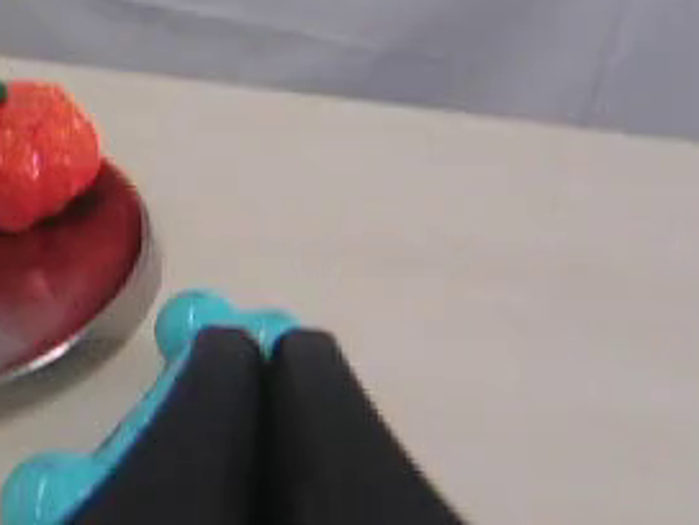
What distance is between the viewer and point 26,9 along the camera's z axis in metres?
1.103

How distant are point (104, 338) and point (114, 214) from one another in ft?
0.246

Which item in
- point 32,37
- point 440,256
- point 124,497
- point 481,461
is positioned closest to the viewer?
point 124,497

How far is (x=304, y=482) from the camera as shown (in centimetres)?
9.2

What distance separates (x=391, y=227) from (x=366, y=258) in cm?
3.3

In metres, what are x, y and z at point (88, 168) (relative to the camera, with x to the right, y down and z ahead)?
(-0.114, -0.040, 0.548)

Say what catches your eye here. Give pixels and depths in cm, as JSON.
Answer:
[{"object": "bone", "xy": [60, 485], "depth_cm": 37.5}]

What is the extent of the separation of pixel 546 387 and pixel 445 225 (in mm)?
123

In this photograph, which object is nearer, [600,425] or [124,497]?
[124,497]

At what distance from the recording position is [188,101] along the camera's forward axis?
691 mm

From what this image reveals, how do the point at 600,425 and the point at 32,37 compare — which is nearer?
the point at 600,425

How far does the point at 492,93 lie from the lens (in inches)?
43.39

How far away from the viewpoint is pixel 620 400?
49.5cm

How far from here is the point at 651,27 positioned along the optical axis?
1047 mm

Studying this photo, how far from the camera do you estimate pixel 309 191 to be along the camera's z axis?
614mm

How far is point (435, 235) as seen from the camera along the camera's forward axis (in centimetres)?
58.9

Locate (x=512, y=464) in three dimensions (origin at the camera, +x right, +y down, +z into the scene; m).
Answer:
(0.055, 0.068, 0.456)

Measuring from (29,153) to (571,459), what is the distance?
0.805 feet
